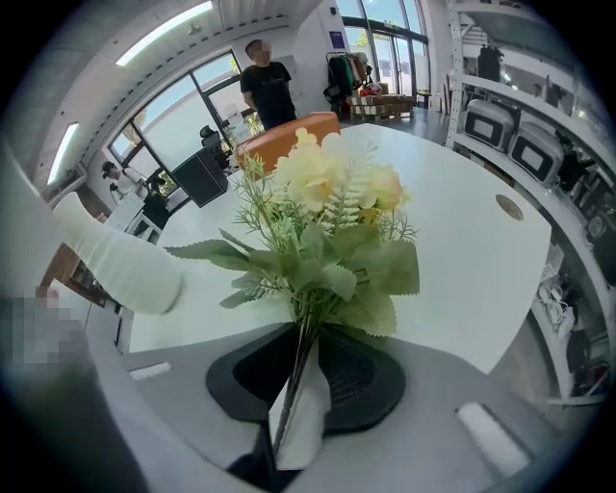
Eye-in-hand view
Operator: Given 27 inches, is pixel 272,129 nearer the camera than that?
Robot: Yes
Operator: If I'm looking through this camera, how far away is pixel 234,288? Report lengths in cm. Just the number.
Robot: 14.6
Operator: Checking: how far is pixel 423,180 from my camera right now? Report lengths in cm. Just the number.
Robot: 16.6
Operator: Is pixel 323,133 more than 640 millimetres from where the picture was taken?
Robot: No
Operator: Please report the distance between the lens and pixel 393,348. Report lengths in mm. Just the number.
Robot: 69
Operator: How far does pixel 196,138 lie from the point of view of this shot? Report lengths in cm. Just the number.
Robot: 225.8
